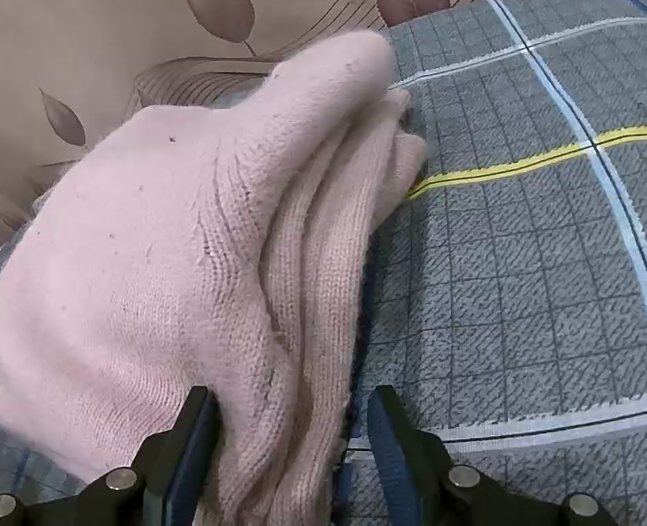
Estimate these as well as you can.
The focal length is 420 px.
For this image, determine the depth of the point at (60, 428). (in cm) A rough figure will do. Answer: 12 cm
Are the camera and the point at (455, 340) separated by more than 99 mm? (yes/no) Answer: Yes
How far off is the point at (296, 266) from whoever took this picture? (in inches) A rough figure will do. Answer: 5 in
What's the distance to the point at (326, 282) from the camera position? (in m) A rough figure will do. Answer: 0.12 m
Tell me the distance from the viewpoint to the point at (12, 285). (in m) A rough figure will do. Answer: 0.18 m
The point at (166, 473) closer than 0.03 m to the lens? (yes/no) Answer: No
